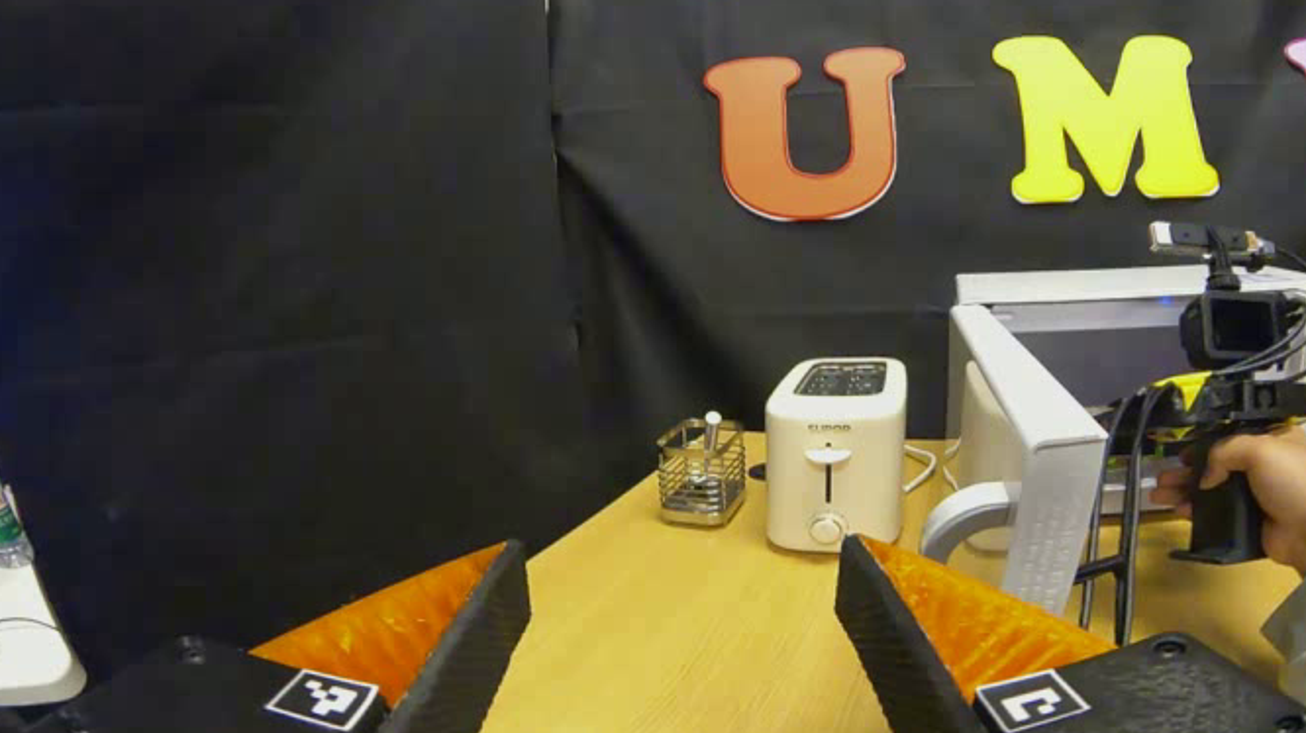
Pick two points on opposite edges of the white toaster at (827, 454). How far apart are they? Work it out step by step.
Real size ≈ 11.5 cm
Edge pixels: (767, 454), (903, 454)
Size in pixels = 903 − 767 = 136 px
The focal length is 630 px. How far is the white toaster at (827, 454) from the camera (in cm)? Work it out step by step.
Distance from the camera = focal length × real size / size in pixels = 630 × 11.5 / 136 = 53.3 cm
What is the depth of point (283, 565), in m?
0.58
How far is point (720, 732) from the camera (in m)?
0.28
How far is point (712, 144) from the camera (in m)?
0.94
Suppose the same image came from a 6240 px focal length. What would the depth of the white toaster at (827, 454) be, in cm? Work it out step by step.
Distance from the camera = focal length × real size / size in pixels = 6240 × 11.5 / 136 = 527.6 cm
